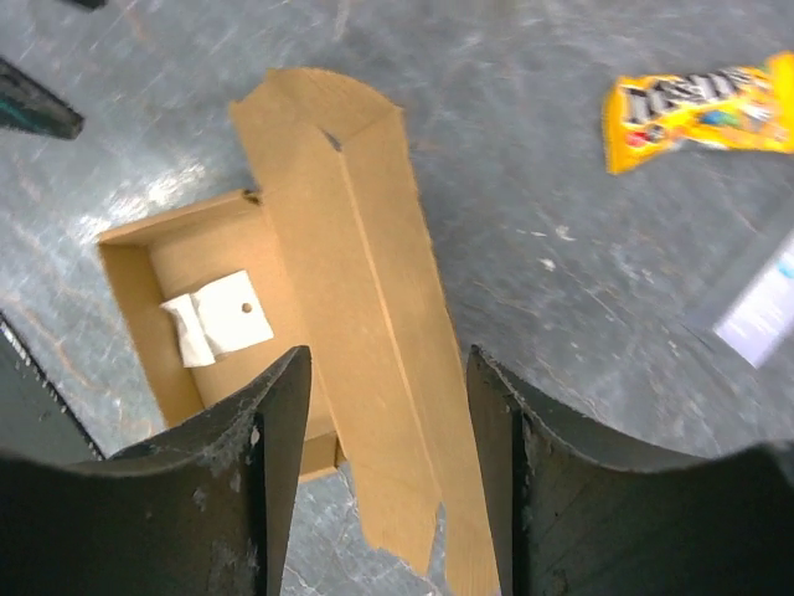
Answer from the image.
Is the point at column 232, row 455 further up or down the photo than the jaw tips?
down
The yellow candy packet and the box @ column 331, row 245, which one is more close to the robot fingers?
box
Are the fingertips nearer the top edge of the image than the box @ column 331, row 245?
no
